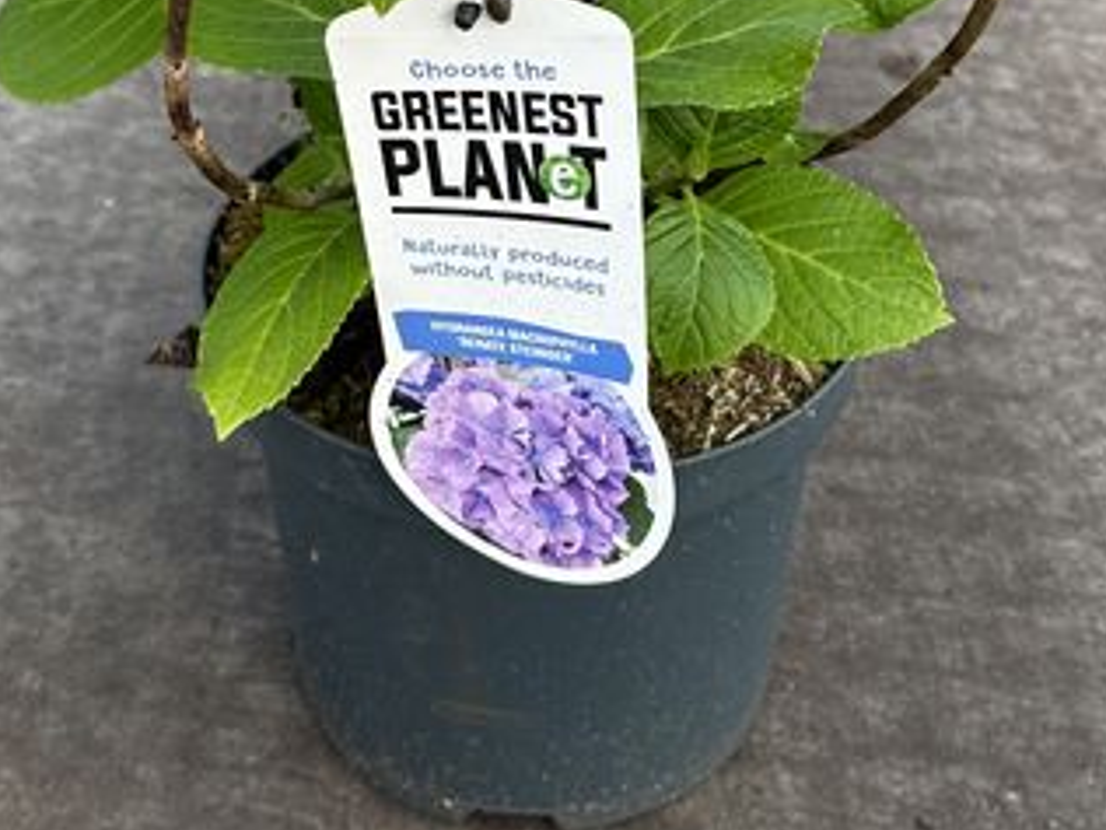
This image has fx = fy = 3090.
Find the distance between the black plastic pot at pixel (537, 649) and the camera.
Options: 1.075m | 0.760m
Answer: 1.075m
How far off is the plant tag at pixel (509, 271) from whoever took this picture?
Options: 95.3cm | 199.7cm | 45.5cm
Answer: 95.3cm
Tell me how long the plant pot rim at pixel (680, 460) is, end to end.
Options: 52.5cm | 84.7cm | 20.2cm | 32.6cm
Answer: 20.2cm
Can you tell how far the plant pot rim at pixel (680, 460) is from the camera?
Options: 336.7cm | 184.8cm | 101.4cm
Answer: 101.4cm
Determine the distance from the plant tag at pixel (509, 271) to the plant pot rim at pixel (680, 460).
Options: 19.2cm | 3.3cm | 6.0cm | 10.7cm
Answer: 10.7cm
